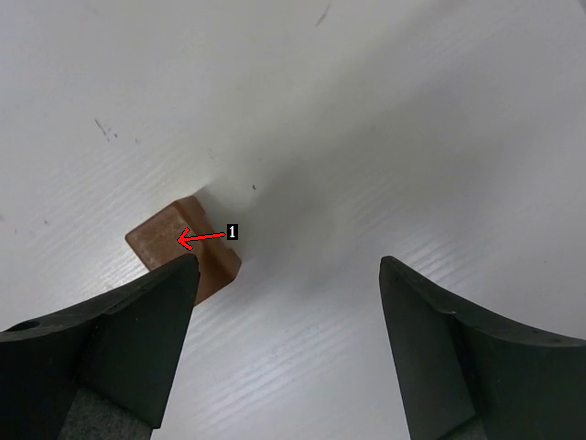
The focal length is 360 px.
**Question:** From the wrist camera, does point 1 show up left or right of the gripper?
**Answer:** left

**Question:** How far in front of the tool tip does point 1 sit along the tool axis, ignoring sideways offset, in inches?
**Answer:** 0.5

